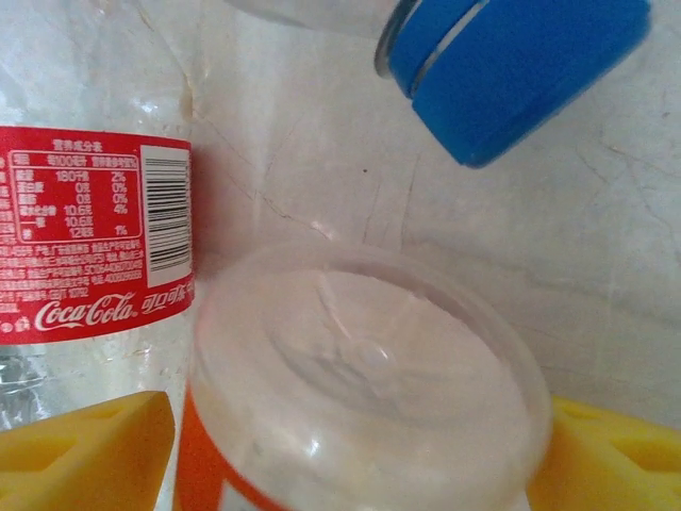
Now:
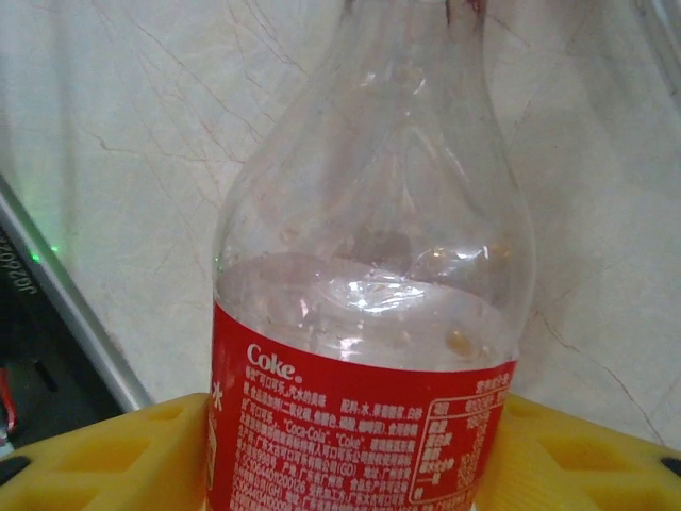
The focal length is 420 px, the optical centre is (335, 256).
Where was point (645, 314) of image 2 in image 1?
[324, 173]
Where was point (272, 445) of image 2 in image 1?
out of view
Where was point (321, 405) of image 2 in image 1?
out of view
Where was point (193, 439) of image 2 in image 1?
on the gripper
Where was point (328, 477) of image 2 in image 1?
out of view
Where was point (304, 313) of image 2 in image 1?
out of view
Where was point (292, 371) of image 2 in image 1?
out of view
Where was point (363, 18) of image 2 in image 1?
out of view
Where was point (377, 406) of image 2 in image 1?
out of view
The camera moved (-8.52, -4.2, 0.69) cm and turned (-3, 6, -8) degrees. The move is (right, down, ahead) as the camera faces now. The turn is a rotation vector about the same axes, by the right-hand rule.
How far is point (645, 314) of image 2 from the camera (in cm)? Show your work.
In image 1: (324, 173)
Lens distortion: small
With the camera's turn undone = (324, 173) rotated by (3, -6, 8) degrees = (293, 145)
Parallax in x = 293 - 645 = -352 px
Pixels from centre = 293 - 335 = -42 px
Depth = (focal length * move right - pixels from centre * move ahead) / parallax = (420 * (-8.52) - (-42) * 0.69) / (-352) = (-3578.4 - (-28.98)) / (-352) = -3549.42 / (-352) = 10.1 cm
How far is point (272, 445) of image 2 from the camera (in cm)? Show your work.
In image 1: out of view, so can't triangulate
Depth ~ 6.3 cm
